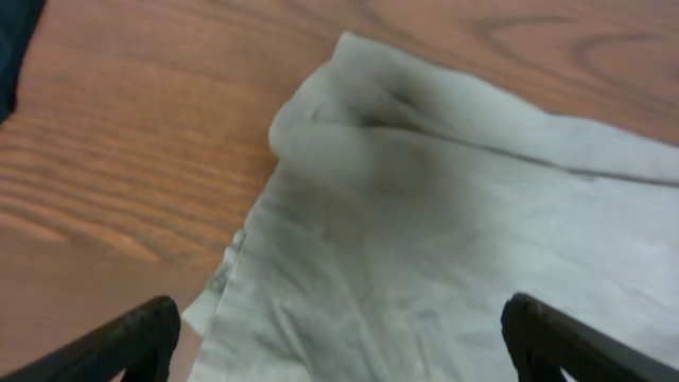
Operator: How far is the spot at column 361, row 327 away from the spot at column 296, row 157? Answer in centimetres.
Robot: Around 12.6 centimeters
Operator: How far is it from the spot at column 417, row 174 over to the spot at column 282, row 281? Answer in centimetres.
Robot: Around 12.4 centimeters
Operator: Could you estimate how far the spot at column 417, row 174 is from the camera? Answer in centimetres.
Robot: Around 25.9 centimeters
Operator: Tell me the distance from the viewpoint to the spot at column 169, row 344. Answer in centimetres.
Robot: Around 9.0 centimeters
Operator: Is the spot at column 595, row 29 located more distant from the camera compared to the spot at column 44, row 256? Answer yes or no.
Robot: Yes
